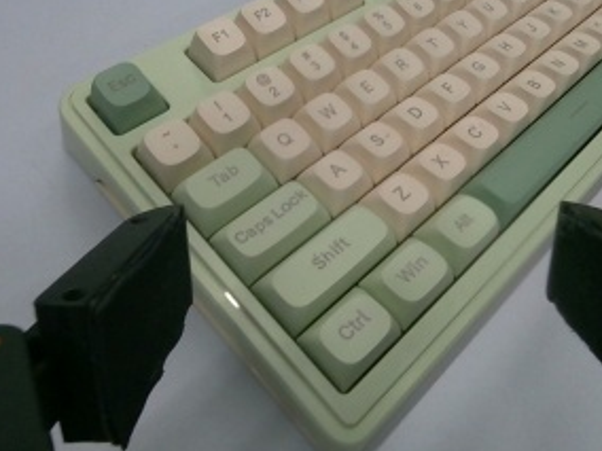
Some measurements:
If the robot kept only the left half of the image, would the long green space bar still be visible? No.
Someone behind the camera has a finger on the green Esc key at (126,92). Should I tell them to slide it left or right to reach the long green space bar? Right.
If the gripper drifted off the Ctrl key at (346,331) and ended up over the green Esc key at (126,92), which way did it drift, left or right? Left.
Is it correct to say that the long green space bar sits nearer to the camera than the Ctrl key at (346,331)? No.
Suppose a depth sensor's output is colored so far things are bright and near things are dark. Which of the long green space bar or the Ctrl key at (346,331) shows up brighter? The long green space bar.
